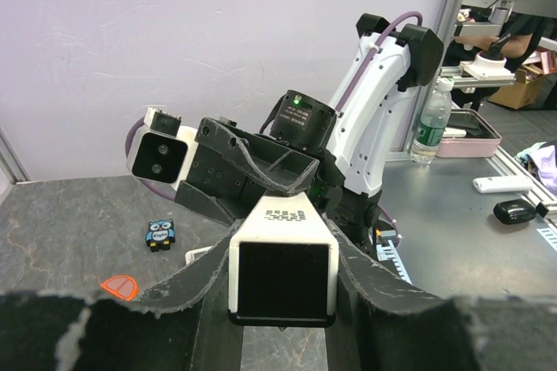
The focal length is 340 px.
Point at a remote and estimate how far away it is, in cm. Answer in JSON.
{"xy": [512, 183], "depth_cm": 84.3}
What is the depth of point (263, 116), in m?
0.841
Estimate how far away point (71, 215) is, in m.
0.735
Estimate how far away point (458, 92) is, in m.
1.353
